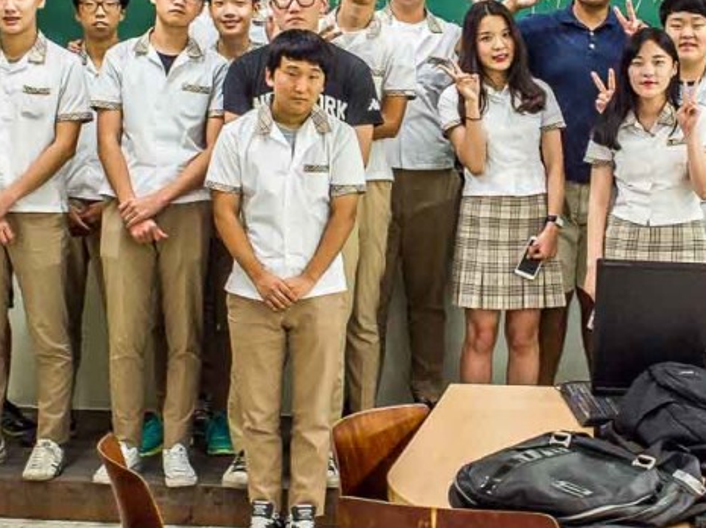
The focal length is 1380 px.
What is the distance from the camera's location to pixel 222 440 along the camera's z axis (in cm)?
491

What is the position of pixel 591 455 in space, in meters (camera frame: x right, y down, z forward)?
(0.41, 0.33, 2.38)

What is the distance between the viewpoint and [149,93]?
4517mm

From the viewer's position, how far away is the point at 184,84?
14.9 ft

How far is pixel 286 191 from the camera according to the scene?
404 cm

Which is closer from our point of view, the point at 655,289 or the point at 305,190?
the point at 655,289

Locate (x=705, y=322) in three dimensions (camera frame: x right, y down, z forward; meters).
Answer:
(0.75, 0.13, 2.91)

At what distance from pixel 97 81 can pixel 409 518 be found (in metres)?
2.76

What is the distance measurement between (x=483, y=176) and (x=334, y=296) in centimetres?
72

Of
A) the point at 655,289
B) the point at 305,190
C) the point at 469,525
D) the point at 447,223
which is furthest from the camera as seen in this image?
the point at 447,223

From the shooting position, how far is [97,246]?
5195 mm

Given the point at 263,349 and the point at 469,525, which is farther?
the point at 263,349

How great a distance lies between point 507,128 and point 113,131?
1279 mm

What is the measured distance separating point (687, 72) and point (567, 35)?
52 cm

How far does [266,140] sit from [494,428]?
4.94 ft

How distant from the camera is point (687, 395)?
2.62 m

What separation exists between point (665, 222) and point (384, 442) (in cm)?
171

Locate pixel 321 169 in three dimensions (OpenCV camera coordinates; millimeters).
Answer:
(-92, -279, 4057)

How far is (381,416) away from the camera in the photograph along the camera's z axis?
284cm

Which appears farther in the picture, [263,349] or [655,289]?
[263,349]

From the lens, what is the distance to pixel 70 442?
5.12 m

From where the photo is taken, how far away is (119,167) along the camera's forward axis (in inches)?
177

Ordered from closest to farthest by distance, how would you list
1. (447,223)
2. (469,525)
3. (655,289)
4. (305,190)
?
1. (469,525)
2. (655,289)
3. (305,190)
4. (447,223)
